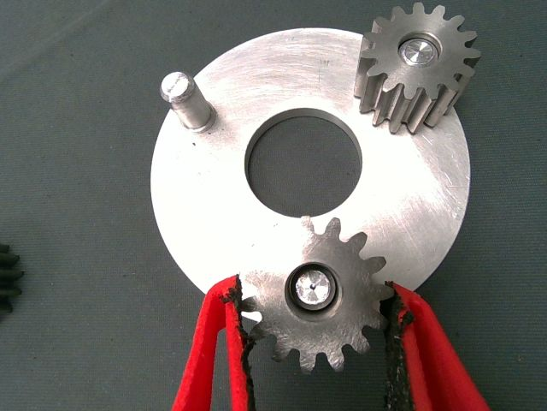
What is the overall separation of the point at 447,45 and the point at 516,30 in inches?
2.70

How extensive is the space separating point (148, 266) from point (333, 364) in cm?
9.6

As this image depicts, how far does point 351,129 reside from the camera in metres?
0.143

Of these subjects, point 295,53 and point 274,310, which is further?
point 295,53

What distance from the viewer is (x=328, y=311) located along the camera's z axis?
84mm

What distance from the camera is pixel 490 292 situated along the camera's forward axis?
0.129m

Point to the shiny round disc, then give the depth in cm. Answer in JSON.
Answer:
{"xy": [214, 215], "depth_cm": 14.0}

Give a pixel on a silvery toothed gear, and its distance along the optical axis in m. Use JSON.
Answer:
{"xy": [315, 294], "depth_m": 0.086}

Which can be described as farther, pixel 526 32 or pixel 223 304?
pixel 526 32

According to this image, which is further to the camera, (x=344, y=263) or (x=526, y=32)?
(x=526, y=32)

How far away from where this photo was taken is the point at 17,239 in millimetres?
154

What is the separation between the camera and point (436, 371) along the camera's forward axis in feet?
0.228

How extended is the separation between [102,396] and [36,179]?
10.5 cm

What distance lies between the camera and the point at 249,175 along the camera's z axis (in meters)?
0.150

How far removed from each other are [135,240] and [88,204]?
30mm

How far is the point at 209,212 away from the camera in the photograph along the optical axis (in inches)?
5.51

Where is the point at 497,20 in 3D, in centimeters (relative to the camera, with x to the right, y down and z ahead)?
(10.3, -8.9, 15.6)

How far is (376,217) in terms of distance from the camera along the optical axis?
0.134m

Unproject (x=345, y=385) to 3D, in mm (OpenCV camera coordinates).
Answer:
(26, 68, 127)
